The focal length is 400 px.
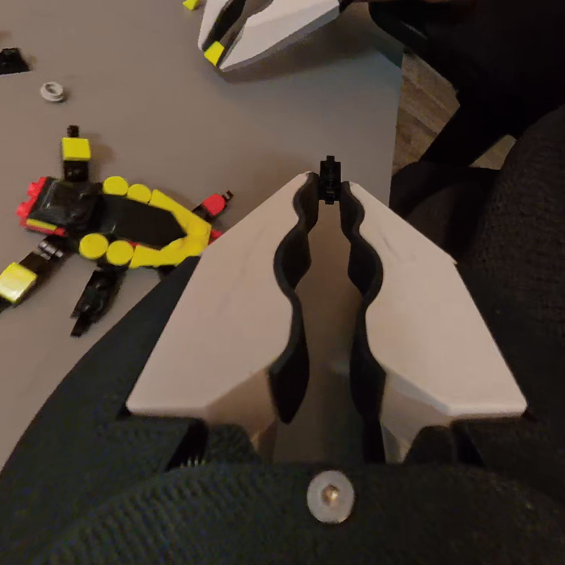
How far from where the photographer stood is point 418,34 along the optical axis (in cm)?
26.8

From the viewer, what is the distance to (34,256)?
145mm

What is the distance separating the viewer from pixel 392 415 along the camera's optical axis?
0.075m

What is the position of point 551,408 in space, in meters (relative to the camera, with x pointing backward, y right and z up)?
(-0.063, 0.044, -0.020)

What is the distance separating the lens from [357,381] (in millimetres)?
188

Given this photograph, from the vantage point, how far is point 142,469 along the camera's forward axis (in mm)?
64

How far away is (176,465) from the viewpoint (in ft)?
0.212

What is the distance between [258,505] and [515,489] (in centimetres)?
3.2

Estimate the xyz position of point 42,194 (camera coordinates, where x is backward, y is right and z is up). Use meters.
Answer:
(-0.140, -0.076, 0.030)

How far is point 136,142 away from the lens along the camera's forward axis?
18.1 centimetres

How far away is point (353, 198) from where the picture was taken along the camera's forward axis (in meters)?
0.117

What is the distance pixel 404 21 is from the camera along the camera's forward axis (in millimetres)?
264

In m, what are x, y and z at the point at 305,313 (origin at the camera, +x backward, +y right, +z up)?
(-0.198, 0.014, -0.013)
